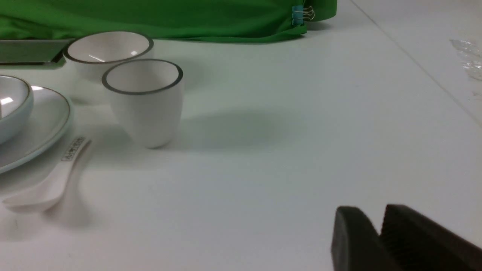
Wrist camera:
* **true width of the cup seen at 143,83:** 3 in
